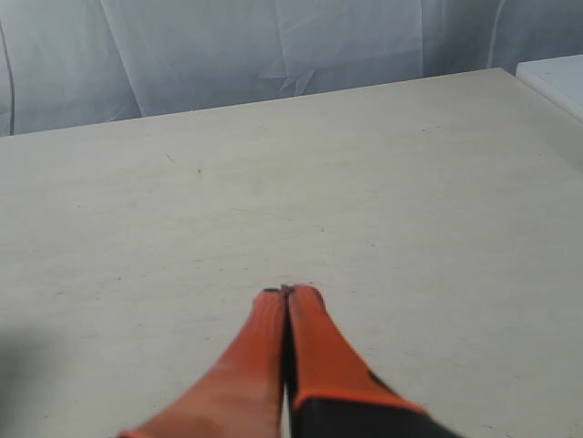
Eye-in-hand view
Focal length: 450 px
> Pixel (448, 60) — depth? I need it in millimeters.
roughly 721 mm
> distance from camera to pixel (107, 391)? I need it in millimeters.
roughly 301 mm
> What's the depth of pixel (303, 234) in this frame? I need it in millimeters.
roughly 407 mm
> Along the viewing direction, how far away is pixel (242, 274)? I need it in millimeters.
roughly 375 mm
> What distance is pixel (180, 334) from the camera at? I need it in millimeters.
roughly 332 mm
